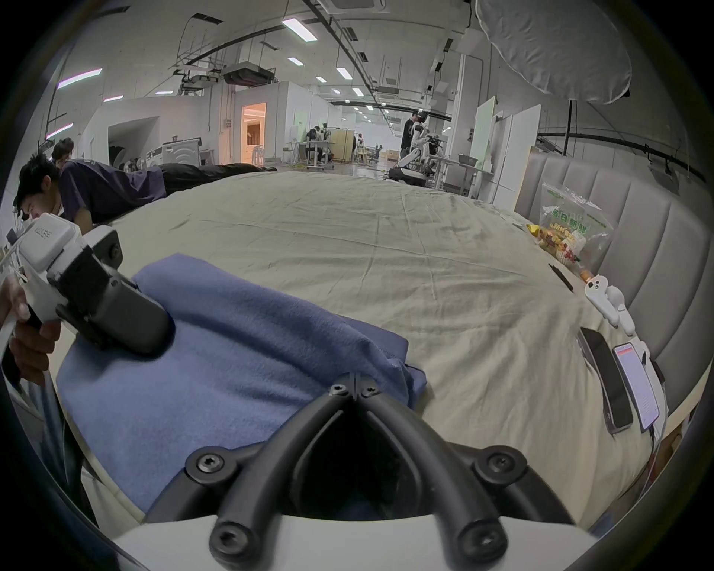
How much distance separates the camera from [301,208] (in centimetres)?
41.0

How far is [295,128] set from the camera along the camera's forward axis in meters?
5.573

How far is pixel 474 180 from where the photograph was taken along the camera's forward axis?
11.427ft

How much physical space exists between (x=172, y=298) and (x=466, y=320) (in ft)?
0.932

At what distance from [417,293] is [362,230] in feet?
0.545

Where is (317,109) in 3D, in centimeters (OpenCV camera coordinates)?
(-135.3, -598.5, 542.6)

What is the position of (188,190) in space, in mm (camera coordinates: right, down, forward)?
(-687, -390, 621)

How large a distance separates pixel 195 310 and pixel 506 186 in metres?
3.416

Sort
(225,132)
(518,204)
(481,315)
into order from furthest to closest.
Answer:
(225,132)
(518,204)
(481,315)

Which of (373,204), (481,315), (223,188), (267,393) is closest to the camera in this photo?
(267,393)

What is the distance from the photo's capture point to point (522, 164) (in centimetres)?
179.1

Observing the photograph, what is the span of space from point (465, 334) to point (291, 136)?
763.6 centimetres

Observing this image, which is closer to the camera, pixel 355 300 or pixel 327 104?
pixel 355 300

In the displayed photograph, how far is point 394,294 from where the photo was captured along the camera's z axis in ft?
0.714

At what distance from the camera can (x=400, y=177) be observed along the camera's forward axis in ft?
11.456

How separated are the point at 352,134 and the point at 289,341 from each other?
24.708 feet

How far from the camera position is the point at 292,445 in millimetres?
52

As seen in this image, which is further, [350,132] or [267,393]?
[350,132]

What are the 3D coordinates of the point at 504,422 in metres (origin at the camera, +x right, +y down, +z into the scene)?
(0.108, 0.100, 0.109)

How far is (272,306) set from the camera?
13.8 cm

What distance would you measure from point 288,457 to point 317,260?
223mm

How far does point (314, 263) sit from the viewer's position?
0.247 m

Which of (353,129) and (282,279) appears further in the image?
(353,129)
